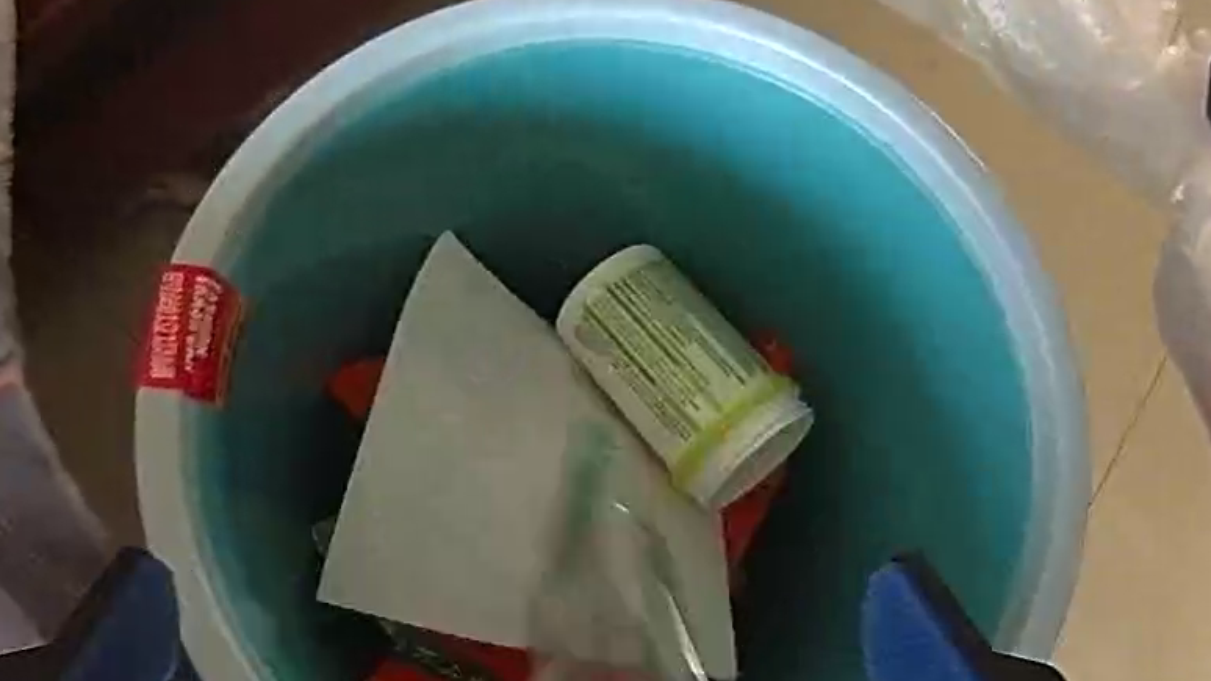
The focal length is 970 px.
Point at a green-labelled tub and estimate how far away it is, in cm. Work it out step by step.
Location: (684, 376)
Edges: (624, 417), (736, 329)
Size in the image = √((736 - 624)² + (417 - 329)²) = 142 px
Real size ≈ 4.9 cm
Distance = focal length × real size / size in the image = 970 × 4.9 / 142 = 33.5 cm
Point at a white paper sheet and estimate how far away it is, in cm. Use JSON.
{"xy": [457, 454], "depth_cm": 29.3}
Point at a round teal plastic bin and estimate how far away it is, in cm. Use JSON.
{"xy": [989, 298], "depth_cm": 24.1}
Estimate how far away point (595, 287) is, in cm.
33.9
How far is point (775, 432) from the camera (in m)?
0.311
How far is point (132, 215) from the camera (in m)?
0.681
